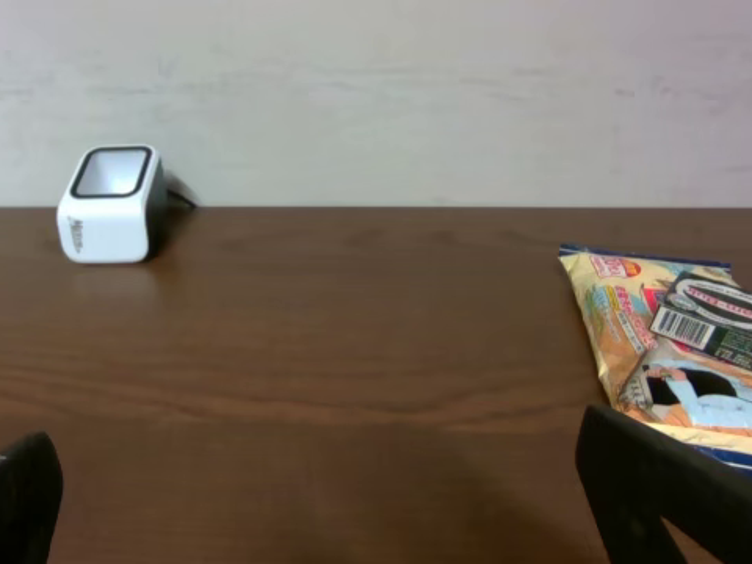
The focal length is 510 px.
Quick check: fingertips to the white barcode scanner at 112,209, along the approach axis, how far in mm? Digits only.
396

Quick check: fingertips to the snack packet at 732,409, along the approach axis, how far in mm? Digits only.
154

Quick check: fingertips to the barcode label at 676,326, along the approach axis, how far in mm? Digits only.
211

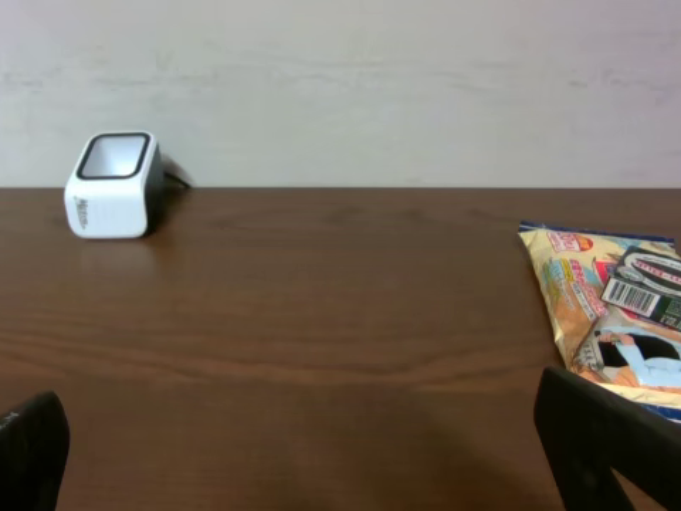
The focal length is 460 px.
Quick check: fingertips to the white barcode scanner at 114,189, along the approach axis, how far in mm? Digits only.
396

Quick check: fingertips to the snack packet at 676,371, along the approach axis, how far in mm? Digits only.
154

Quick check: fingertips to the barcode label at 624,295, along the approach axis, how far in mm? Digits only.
211

